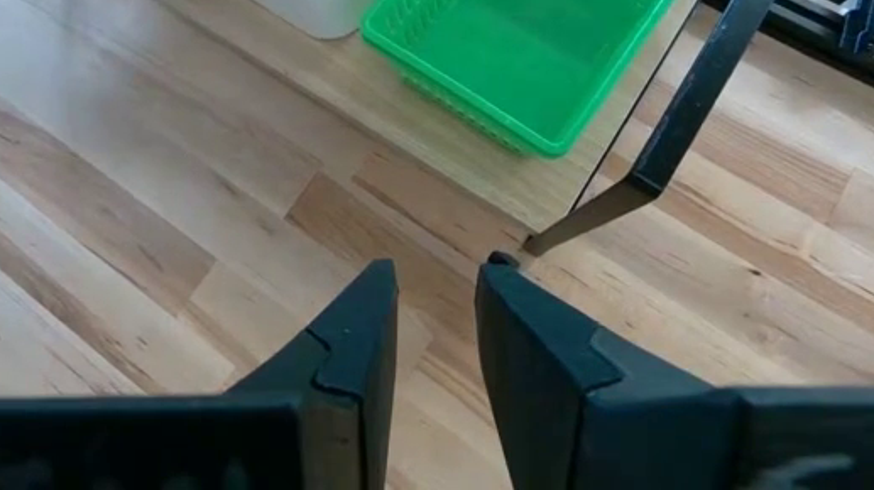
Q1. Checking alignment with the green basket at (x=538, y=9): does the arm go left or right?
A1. I'm going with right.

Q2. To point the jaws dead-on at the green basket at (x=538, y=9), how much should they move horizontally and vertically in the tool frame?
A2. You'd move 7.8cm right and 4.1cm up.

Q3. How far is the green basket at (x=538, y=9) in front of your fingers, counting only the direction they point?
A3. 24.2cm.

